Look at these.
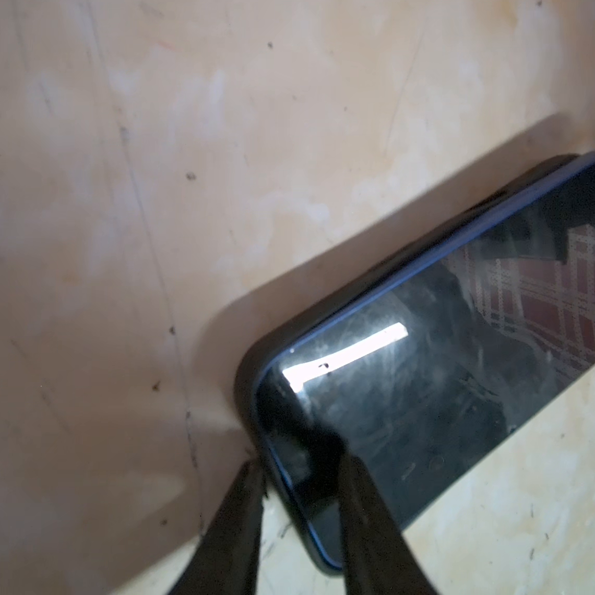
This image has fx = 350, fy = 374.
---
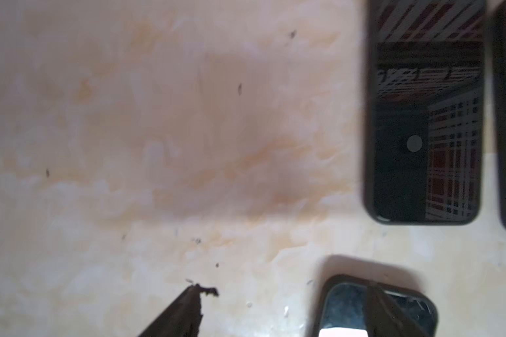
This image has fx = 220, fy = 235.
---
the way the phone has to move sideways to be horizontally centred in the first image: left.
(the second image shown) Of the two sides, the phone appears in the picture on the right.
